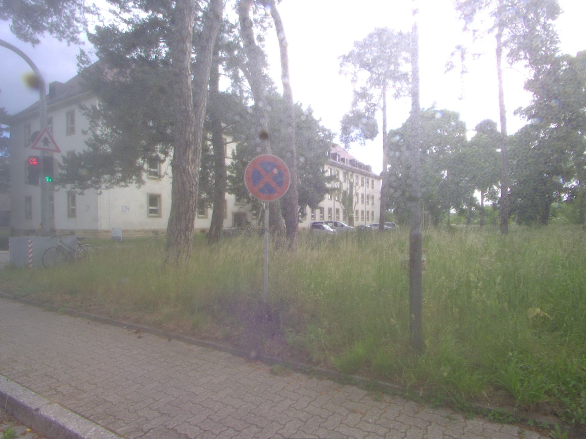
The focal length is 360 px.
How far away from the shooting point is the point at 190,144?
24.2ft

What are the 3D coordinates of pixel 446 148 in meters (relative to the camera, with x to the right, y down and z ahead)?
(22.83, -10.13, 52.82)

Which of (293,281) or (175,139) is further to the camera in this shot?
(175,139)

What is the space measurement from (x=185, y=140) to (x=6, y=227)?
54.8 meters

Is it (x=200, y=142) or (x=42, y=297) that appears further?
(x=200, y=142)

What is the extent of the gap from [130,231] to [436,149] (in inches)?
1644

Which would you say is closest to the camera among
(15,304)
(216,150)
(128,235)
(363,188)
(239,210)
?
(15,304)

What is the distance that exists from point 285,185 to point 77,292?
15.9 feet

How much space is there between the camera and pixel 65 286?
7246 millimetres

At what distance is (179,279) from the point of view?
601 cm

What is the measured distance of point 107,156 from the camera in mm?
16487

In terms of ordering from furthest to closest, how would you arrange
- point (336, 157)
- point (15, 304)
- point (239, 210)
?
point (336, 157), point (239, 210), point (15, 304)

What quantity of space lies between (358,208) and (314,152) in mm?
44234

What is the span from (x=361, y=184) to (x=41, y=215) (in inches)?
2207

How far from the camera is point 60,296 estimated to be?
6616 mm

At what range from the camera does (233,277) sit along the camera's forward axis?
561cm

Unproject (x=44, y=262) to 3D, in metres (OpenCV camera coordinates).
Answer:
(-6.36, 1.05, 9.46)

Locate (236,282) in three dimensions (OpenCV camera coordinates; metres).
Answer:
(-0.80, 0.87, 5.17)

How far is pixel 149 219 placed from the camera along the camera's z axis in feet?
112

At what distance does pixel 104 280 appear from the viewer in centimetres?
655

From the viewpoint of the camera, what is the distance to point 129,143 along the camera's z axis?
969 centimetres

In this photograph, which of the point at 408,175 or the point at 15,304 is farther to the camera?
the point at 408,175

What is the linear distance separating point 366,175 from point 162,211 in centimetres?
5171
